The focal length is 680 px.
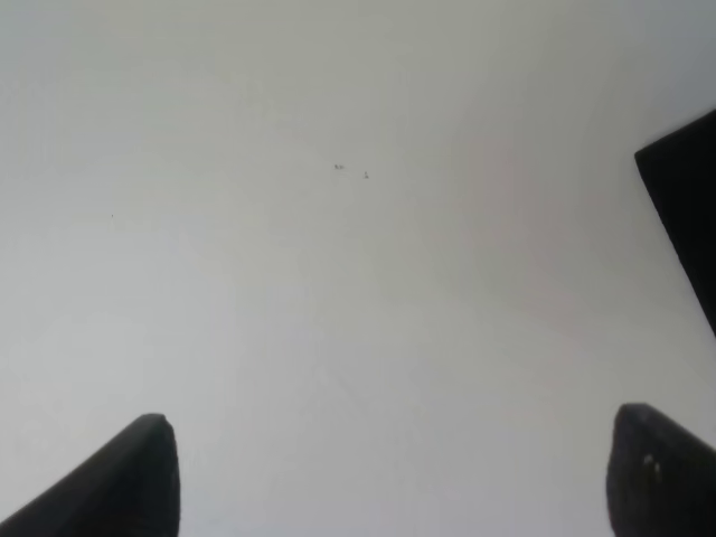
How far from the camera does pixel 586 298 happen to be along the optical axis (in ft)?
0.719

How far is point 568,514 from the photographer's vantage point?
234 millimetres

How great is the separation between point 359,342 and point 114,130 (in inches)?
4.24

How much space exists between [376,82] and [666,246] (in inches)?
4.10

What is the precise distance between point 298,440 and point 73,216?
4.31 inches

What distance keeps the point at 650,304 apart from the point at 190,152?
0.157 m

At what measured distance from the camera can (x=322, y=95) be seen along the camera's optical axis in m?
0.217

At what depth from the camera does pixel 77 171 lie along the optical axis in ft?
0.755

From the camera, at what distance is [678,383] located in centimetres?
22.1

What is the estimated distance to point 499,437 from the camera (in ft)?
0.761

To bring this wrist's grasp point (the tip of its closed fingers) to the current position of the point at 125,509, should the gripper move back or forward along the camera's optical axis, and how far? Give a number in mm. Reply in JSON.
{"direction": "back", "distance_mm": 25}

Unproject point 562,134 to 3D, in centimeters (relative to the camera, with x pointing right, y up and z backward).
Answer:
(6.1, 4.2, -21.0)

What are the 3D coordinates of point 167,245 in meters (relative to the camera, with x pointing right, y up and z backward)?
(-0.067, 0.009, -0.232)

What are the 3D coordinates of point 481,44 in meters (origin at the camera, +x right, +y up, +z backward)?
(0.036, 0.069, -0.207)

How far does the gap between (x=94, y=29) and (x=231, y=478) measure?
159 millimetres

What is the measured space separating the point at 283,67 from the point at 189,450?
13.7 cm

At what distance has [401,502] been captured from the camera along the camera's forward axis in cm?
24.1

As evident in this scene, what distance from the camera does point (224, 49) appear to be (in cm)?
21.6

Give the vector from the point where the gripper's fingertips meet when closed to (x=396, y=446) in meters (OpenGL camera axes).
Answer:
(0.008, -0.031, -0.113)

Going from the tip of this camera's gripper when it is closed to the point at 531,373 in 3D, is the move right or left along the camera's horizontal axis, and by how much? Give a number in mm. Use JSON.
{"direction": "right", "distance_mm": 52}

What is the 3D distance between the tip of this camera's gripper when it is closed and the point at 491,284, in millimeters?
108

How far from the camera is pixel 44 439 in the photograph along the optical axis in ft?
0.822
